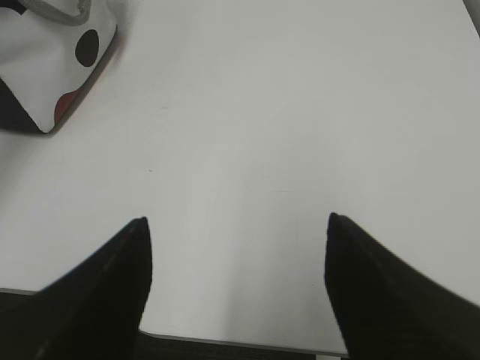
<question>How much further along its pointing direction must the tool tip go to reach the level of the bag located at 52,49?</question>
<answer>Approximately 33.5 cm.</answer>
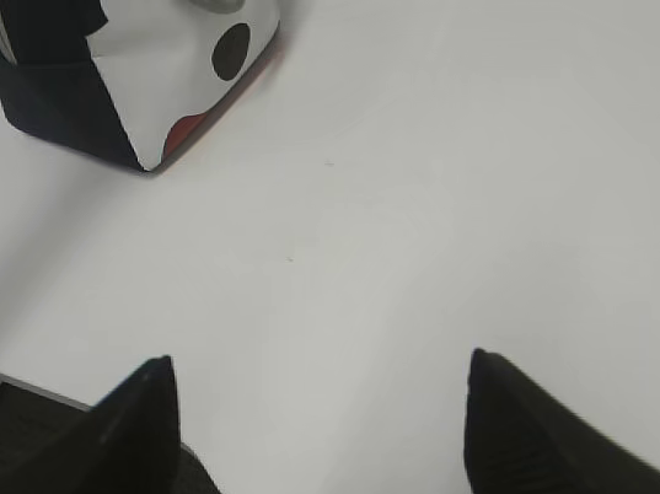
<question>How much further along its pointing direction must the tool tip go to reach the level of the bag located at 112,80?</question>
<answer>Approximately 33.0 cm.</answer>
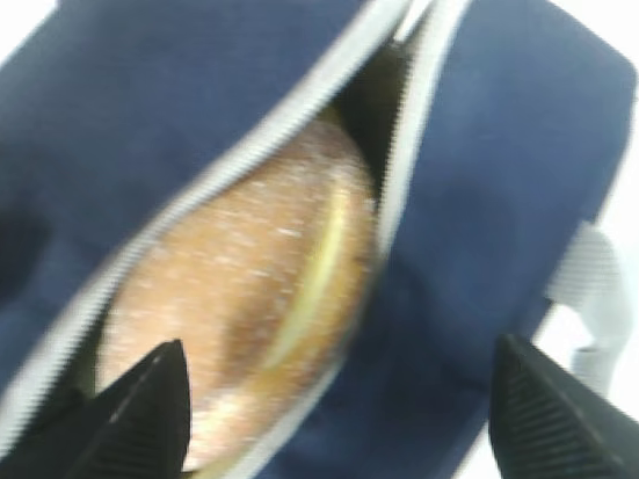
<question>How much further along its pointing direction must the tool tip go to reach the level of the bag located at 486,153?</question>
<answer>Approximately 4.2 cm.</answer>
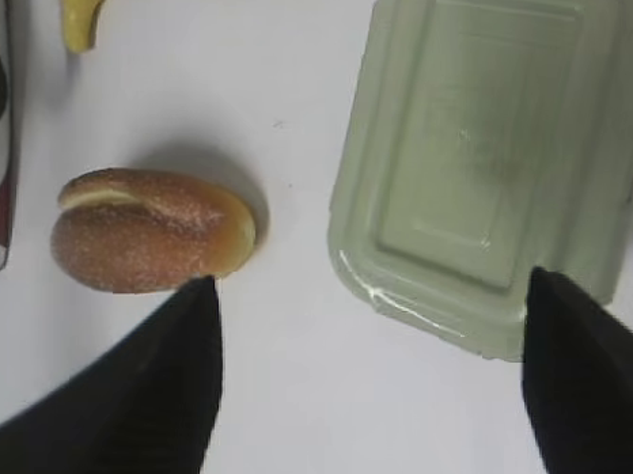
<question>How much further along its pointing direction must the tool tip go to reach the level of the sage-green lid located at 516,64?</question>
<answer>Approximately 11.4 cm.</answer>
